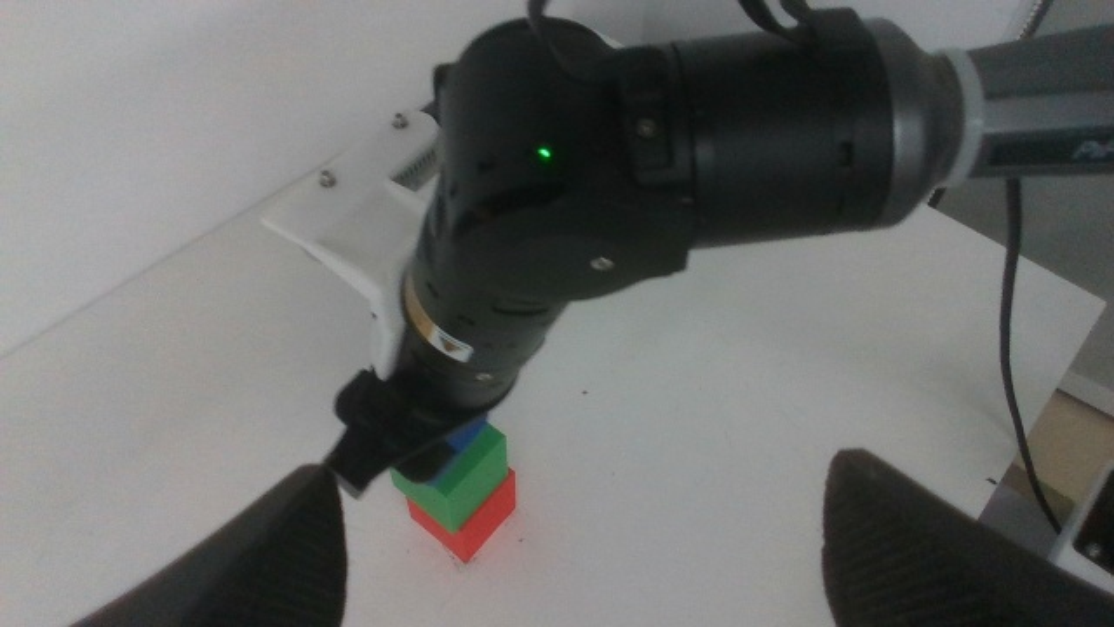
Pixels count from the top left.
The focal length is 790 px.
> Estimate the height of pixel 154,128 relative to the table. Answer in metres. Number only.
0.12
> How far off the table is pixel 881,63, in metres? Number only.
0.39
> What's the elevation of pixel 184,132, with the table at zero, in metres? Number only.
0.10
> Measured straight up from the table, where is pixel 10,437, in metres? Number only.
0.00
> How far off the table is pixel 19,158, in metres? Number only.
0.14
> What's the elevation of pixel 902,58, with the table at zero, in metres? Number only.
0.39
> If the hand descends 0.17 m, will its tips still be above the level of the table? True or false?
true
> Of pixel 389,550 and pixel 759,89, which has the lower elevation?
pixel 389,550
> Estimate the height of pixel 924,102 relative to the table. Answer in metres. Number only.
0.38
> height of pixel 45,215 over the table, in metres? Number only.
0.09
